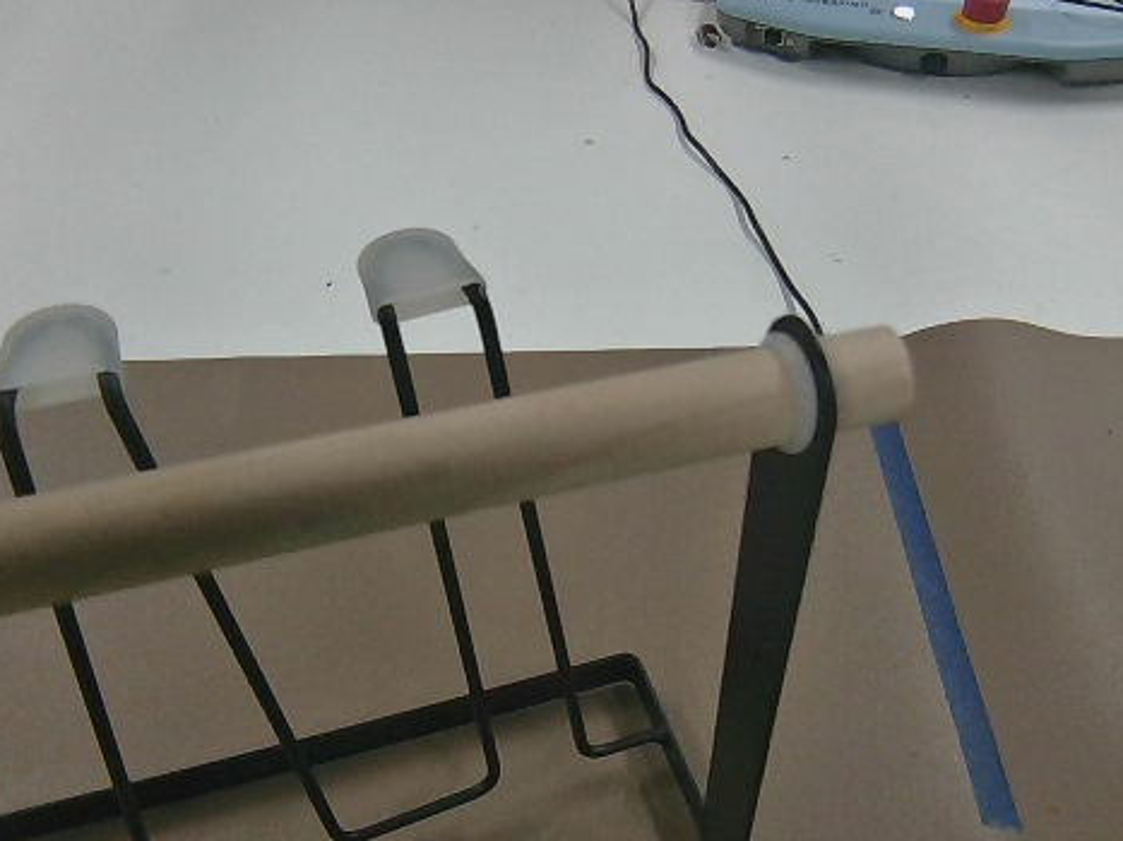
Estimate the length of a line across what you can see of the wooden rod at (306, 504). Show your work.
True size: about 1.3 cm
Opposite edges: (293, 444), (315, 545)
Size in the image = sqrt((315 - 293)^2 + (545 - 444)^2) = 103 px
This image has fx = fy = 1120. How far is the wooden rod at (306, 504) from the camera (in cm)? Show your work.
Depth = focal length * true size / size in the image = 1120 * 1.3 / 103 = 14.1 cm
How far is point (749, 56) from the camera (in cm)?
77.4
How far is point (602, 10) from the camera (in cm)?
82.0
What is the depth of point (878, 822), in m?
0.30
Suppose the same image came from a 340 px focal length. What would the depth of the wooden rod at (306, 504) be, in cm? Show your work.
Depth = focal length * true size / size in the image = 340 * 1.3 / 103 = 4.3 cm
